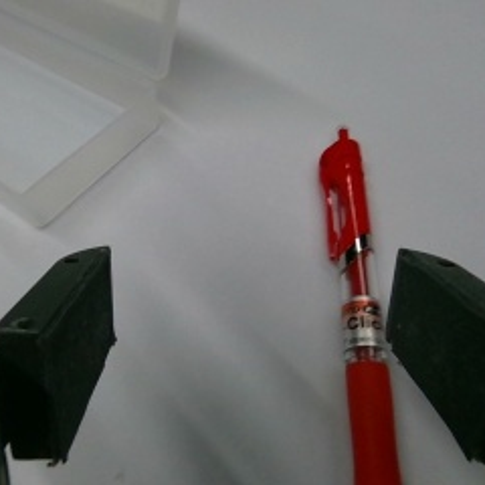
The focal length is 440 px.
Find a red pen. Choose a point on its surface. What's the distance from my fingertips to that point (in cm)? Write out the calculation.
Where the fingertips would meet: pixel (242, 267), depth: about 11.2 cm
Red pen: pixel (348, 227), depth: about 14.7 cm
Ahead = object depth - fingertip depth = 14.7 - 11.2 = 3.5 cm
Right of the fingertips: about 3.8 cm
Down from the fingertips: about -1.1 cm
Distance = sqrt(ahead^2 + right^2 + down^2) = sqrt(3.5^2 + 3.8^2 + (-1.1)^2) = 5.3 cm
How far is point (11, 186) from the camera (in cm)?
17.1
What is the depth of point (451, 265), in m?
0.09
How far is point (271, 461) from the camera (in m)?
0.12
